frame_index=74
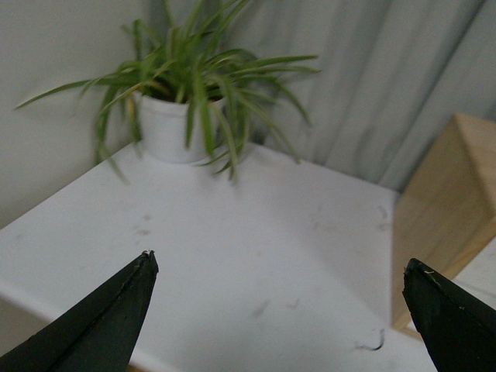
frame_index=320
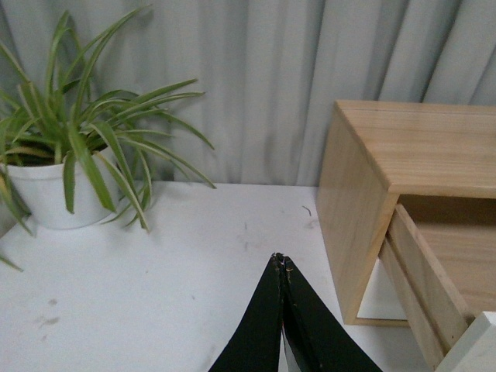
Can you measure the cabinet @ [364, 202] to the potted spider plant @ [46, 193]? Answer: Approximately 44.9 centimeters.
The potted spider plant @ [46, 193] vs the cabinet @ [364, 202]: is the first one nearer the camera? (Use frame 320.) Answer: No.
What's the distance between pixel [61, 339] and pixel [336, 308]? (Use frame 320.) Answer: Approximately 34.0 centimeters.
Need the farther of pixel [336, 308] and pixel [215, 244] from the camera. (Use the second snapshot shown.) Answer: Pixel [215, 244].
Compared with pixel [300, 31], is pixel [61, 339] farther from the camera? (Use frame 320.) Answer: No.
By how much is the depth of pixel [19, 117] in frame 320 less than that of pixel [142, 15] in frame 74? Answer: 10.2 centimeters.
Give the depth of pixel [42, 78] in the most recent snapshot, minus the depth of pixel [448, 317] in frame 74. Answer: 44.3 centimeters.
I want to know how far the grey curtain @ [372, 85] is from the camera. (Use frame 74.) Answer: Approximately 53.6 centimeters.
